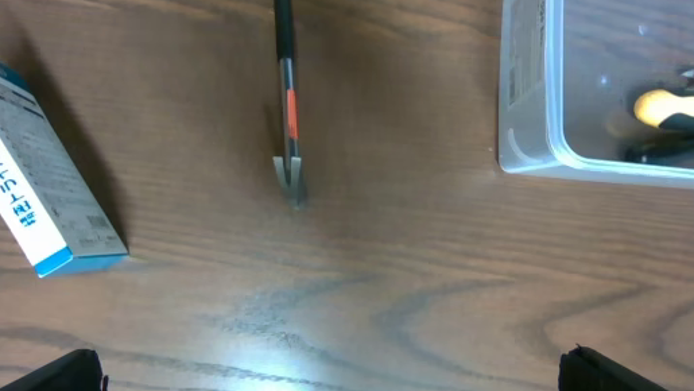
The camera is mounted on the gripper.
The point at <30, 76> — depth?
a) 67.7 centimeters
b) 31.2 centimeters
b

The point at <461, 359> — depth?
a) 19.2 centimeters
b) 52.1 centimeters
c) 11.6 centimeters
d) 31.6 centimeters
d

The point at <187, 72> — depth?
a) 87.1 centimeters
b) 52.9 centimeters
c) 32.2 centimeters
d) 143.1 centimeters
c

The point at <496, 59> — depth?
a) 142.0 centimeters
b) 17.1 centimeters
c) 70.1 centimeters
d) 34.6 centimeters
d

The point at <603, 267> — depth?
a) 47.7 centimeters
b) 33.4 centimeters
b

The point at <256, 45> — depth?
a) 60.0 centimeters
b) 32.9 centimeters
b

